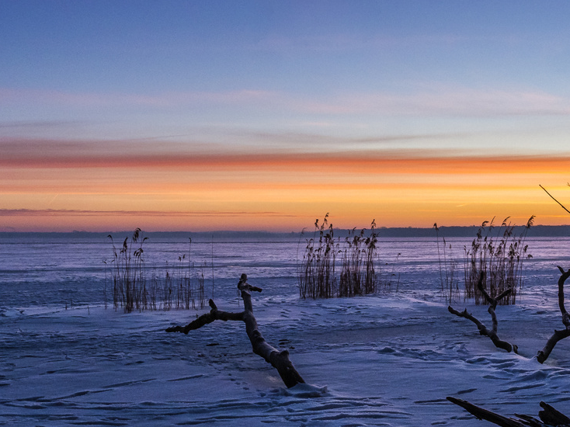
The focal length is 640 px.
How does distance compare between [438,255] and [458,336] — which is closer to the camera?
[458,336]

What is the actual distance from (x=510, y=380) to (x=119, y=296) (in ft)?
30.6

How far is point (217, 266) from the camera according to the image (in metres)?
23.5

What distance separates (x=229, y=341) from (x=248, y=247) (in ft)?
121

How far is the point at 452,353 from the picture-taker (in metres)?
6.52

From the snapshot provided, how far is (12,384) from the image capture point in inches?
227

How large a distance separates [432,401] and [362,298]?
6.89 meters

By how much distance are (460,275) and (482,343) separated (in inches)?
395

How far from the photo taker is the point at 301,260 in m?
27.7

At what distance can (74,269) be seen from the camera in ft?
72.5

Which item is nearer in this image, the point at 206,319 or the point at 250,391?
the point at 250,391

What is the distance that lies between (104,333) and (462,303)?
574 centimetres

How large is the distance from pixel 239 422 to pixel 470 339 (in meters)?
3.89

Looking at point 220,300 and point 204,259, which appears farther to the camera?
point 204,259

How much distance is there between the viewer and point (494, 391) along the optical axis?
192 inches

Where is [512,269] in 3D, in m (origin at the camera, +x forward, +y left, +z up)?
(11.19, -4.11, -1.02)

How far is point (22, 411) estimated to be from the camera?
4.87m

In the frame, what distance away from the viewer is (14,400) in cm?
518

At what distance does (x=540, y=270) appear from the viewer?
752 inches

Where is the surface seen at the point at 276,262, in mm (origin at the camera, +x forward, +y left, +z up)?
(25528, 228, -1942)

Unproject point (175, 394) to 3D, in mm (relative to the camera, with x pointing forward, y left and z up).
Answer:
(5279, 831, -1413)

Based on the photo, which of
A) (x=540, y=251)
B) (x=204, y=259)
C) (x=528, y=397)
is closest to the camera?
(x=528, y=397)

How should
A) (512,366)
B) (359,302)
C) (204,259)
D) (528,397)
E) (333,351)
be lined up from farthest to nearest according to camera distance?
(204,259), (359,302), (333,351), (512,366), (528,397)
